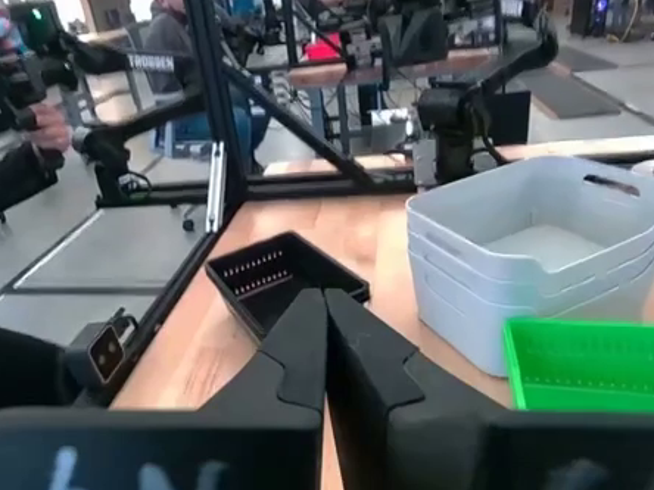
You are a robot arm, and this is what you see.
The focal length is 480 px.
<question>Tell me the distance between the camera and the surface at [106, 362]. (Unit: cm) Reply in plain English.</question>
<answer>In this image, the depth of the surface at [106, 362] is roughly 43 cm.</answer>
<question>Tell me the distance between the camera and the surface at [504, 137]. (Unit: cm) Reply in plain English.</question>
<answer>In this image, the depth of the surface at [504, 137] is roughly 236 cm.</answer>
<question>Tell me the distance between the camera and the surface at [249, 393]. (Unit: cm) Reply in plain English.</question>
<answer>In this image, the depth of the surface at [249, 393] is roughly 6 cm.</answer>
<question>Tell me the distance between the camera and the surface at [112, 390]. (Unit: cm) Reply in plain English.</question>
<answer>In this image, the depth of the surface at [112, 390] is roughly 44 cm.</answer>
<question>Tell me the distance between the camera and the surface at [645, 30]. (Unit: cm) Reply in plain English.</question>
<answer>In this image, the depth of the surface at [645, 30] is roughly 531 cm.</answer>
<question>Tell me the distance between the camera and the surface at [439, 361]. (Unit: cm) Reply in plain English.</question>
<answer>In this image, the depth of the surface at [439, 361] is roughly 44 cm.</answer>
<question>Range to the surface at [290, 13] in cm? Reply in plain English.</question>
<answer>The camera depth at the surface at [290, 13] is 228 cm.</answer>
